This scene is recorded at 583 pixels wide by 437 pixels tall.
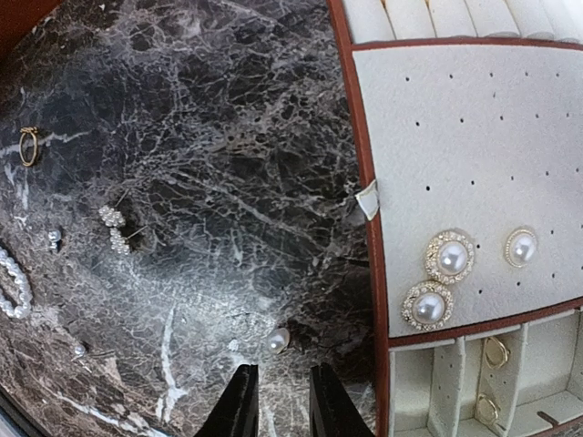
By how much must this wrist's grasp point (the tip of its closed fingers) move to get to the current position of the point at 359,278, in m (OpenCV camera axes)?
(0.027, -0.030, 0.017)

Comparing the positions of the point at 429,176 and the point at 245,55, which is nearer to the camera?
the point at 429,176

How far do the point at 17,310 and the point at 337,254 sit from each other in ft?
0.658

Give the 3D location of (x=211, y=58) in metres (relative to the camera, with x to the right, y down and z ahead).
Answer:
(-0.030, -0.068, 0.118)

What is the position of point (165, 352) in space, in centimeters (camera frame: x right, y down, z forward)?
(-5.5, 6.2, 13.0)

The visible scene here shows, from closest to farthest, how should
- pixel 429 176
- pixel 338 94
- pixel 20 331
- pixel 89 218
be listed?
pixel 429 176
pixel 338 94
pixel 89 218
pixel 20 331

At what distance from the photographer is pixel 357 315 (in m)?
0.111

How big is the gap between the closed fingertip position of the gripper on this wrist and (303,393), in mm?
33

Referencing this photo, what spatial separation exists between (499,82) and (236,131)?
3.77 inches

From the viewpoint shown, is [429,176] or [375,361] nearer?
[429,176]

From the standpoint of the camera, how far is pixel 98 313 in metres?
0.138

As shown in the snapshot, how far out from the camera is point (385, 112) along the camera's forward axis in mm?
83

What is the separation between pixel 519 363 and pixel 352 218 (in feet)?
0.269

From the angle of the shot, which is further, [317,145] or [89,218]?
[89,218]

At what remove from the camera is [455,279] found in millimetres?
78

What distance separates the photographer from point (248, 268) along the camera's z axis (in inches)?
4.68

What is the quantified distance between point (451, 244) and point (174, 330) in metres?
0.116

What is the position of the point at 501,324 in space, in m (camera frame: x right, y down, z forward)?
(0.070, 0.034, 0.079)

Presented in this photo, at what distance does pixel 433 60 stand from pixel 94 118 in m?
0.150

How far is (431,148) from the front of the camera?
81 mm

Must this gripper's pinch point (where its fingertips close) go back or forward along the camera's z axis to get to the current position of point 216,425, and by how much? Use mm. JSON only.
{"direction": "back", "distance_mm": 33}

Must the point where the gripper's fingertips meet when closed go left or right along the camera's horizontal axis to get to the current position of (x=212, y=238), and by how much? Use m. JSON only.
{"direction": "left", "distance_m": 0.028}

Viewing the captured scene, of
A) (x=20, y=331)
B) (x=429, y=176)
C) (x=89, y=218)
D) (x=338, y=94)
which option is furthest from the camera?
(x=20, y=331)

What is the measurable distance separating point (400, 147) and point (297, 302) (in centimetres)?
6.8

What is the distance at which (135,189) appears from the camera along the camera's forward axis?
12.8 cm

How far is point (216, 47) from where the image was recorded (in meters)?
0.117

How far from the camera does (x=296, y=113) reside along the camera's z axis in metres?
0.112
